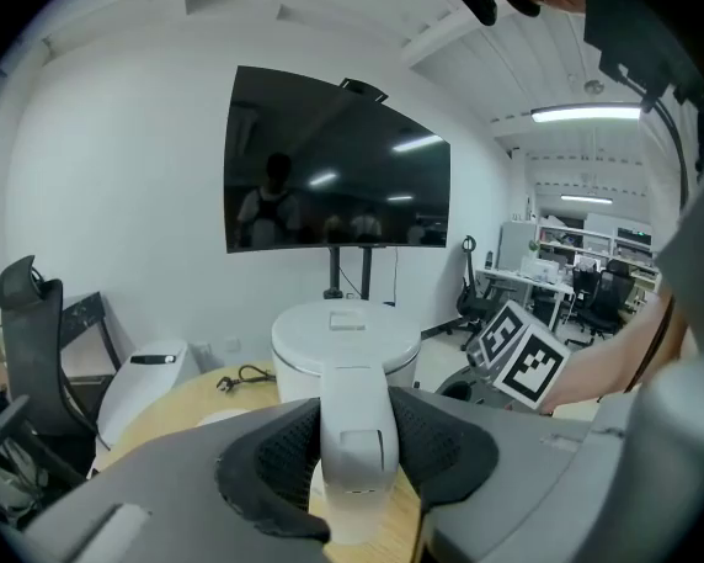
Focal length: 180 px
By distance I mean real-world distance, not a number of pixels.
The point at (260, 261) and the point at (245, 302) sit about 25.6 centimetres from each other.
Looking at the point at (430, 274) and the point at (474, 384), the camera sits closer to the point at (474, 384).
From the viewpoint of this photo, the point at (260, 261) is 98.8 centimetres away.
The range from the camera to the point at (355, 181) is 71.8 centimetres.
